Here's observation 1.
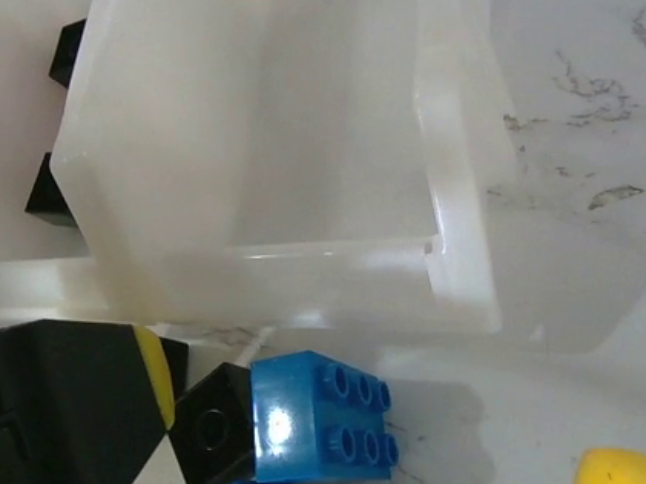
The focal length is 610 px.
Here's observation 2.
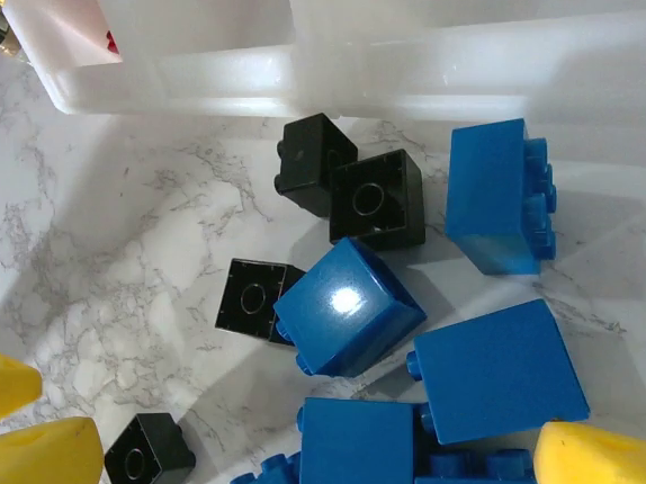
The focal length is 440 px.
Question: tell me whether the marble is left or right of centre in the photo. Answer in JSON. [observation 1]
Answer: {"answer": "right"}

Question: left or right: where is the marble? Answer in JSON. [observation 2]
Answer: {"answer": "left"}

